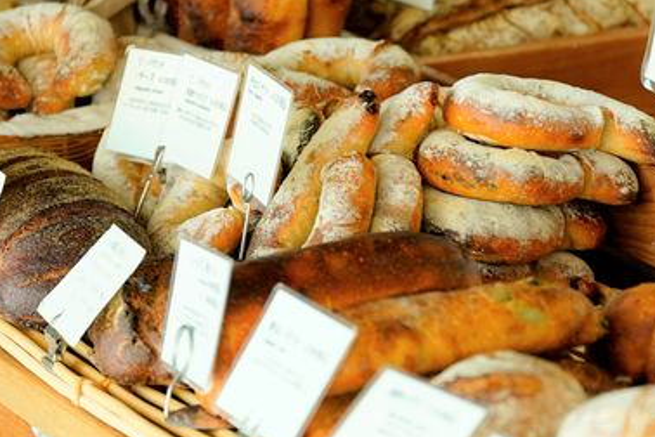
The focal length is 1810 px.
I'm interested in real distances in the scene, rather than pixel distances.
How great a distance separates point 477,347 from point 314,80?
1.99ft

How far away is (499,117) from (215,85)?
1.03ft

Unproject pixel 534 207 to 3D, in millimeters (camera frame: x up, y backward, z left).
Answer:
(11, -1812, -208)

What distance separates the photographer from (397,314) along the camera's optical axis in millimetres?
1548

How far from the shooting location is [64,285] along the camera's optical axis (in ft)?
5.78

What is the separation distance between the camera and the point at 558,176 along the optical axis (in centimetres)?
179

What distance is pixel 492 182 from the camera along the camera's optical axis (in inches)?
69.4

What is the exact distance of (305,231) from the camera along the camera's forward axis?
1.76 m

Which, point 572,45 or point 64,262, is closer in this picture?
point 64,262

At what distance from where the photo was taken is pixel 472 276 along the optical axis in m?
1.66

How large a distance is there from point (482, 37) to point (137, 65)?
720 mm

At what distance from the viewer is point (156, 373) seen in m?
1.68

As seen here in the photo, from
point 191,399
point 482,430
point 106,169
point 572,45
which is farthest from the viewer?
point 572,45

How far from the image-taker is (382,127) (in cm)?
185

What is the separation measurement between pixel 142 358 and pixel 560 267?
432 mm

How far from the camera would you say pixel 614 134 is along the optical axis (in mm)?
1864

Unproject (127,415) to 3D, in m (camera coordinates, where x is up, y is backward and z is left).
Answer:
(-0.18, -1.66, 0.18)

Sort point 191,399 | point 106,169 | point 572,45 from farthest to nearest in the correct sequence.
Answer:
point 572,45 → point 106,169 → point 191,399

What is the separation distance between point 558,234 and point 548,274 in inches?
1.8

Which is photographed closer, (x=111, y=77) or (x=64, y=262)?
(x=64, y=262)

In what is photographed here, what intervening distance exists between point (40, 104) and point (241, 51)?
1.05 feet

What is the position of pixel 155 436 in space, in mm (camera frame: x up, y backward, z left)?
(-193, -1619, 153)
